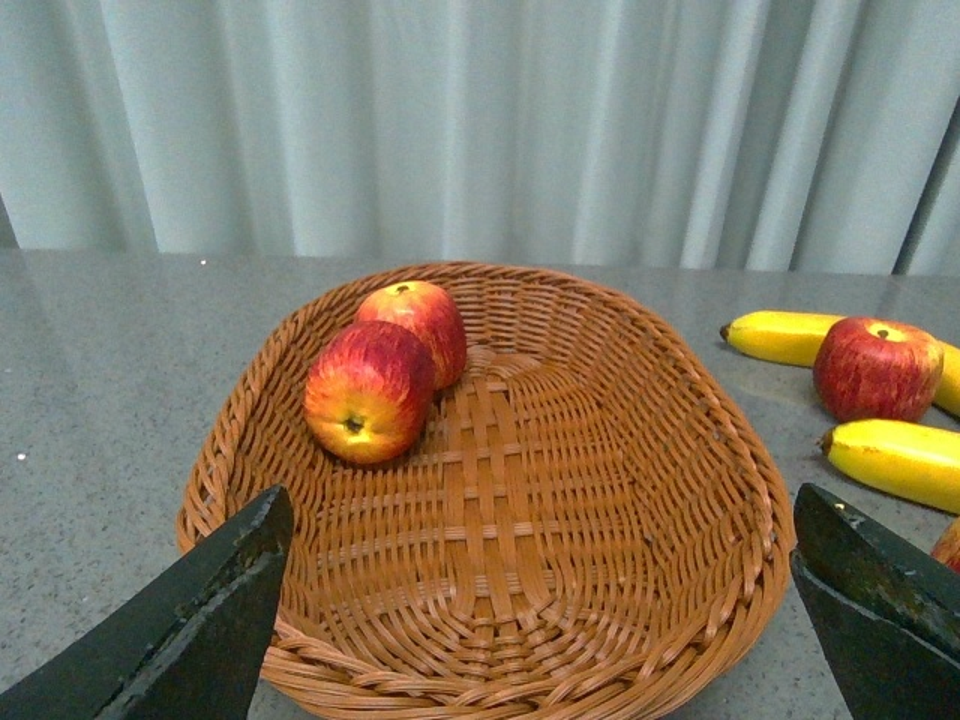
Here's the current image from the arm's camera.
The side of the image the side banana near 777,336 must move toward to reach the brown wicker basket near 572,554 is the left.
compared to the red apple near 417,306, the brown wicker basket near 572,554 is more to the right in this shot.
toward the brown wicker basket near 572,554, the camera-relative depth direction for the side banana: closer
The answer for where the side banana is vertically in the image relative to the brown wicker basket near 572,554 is up.
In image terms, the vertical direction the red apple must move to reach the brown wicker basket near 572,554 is down.
